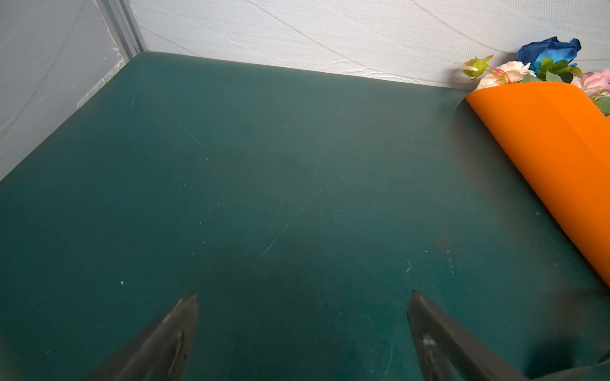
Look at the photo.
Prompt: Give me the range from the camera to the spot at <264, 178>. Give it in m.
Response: roughly 0.222 m

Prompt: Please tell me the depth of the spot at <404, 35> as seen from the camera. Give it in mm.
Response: roughly 338 mm

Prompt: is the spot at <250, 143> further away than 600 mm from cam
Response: no

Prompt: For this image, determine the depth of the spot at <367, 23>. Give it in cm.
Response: roughly 32.7 cm

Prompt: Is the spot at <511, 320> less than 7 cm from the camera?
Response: no

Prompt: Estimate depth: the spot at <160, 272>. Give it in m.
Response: roughly 0.158 m

